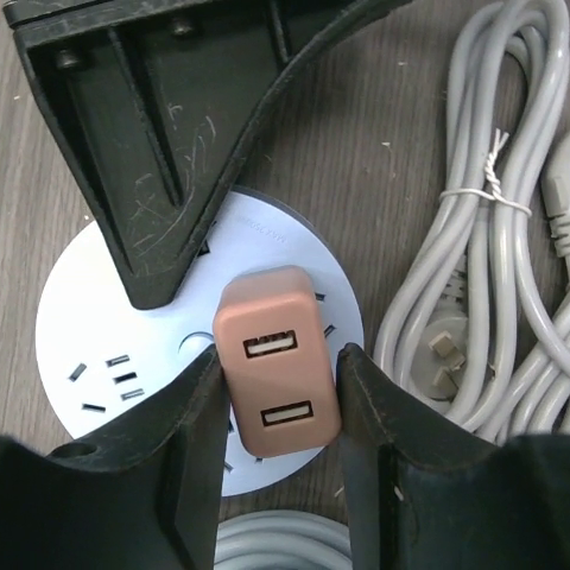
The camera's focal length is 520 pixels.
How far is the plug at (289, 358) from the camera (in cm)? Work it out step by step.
Actual size: about 2.5 cm
Endpoints: (225, 373), (328, 350)
Apparent size = sqrt((328 - 225)^2 + (373 - 350)^2) = 106 px
Depth = focal length * actual size / apparent size = 520 * 2.5 / 106 = 12.3 cm
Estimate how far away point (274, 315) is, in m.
0.121
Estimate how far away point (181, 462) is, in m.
0.082
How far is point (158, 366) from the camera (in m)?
0.168
